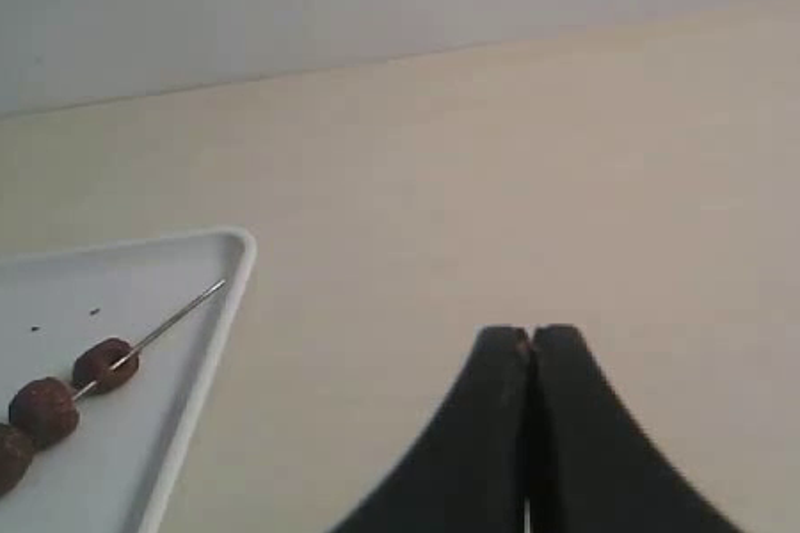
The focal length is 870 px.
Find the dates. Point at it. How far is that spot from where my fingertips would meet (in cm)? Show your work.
Where the fingertips would meet: at (523, 378), depth ≈ 12.0 cm
Dates: at (45, 411), depth ≈ 38.1 cm
Ahead = object depth - fingertip depth = 38.1 - 12.0 = 26.1 cm
Right of the fingertips ≈ -20.7 cm
Down from the fingertips ≈ 8.3 cm
Distance = √(ahead² + right² + down²) = √(26.1² + (-20.7)² + 8.3²) = 34.3 cm
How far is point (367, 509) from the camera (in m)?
0.075
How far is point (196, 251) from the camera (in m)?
0.496
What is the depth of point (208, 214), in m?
0.531
